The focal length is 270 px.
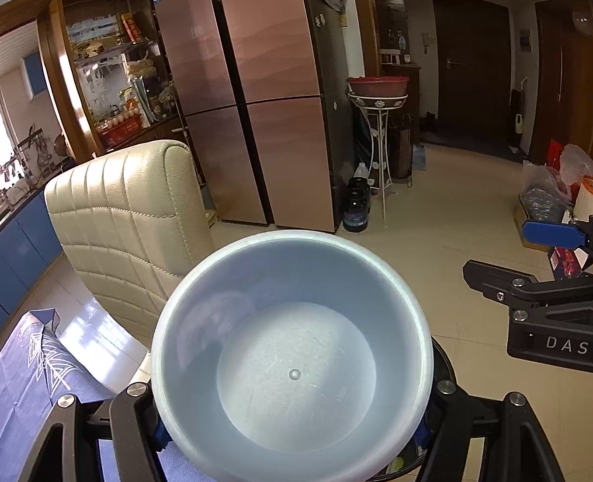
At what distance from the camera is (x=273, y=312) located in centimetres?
10.3

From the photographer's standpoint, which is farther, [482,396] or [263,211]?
[263,211]

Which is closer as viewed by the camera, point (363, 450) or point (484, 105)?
point (363, 450)

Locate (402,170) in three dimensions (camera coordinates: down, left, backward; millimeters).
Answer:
(-528, -780, -1833)

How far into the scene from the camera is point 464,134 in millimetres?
2761

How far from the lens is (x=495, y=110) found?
250.4 centimetres

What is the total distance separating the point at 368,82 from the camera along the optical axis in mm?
1135

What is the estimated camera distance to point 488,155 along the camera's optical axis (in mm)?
2325

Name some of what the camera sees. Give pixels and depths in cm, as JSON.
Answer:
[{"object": "empty bowl", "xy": [291, 355], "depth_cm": 9.3}]

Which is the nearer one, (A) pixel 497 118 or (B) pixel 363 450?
(B) pixel 363 450

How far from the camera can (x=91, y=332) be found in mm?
1270

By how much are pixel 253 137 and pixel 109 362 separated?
1.46 m

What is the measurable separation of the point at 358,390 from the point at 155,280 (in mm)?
279

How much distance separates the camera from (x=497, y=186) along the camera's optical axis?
1821 millimetres

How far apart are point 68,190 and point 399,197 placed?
6.161ft

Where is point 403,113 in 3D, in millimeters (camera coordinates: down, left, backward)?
(-915, -755, -1654)

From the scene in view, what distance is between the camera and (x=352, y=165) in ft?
5.73

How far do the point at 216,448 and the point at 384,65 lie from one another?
2883 mm
